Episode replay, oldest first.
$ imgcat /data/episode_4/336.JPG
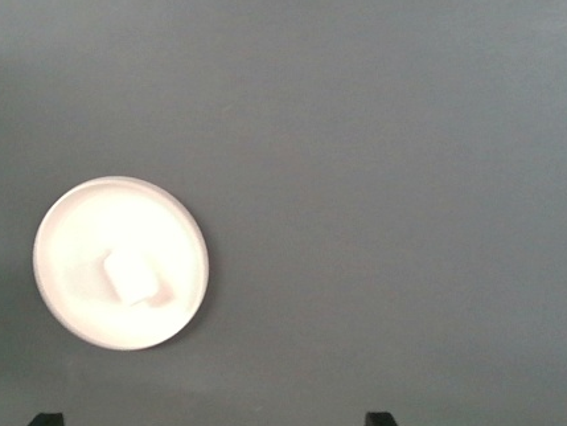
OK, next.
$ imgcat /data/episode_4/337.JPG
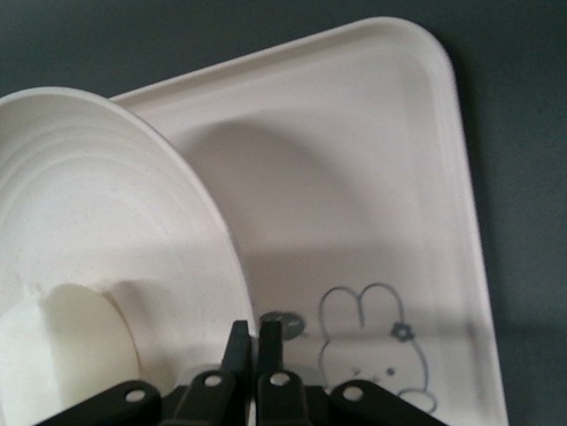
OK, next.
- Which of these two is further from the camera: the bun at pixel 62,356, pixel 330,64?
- Pixel 330,64.
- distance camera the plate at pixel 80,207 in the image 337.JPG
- 216 millimeters.
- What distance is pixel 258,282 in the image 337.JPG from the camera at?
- 241 millimeters.
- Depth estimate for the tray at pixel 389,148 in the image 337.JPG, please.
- 212 millimeters.
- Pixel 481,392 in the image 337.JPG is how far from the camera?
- 199 millimeters.
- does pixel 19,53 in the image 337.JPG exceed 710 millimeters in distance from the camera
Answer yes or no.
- No.
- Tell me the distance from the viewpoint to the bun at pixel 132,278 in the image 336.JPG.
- 553 millimeters.
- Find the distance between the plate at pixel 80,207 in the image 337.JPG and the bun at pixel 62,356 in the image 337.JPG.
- 71 millimeters.
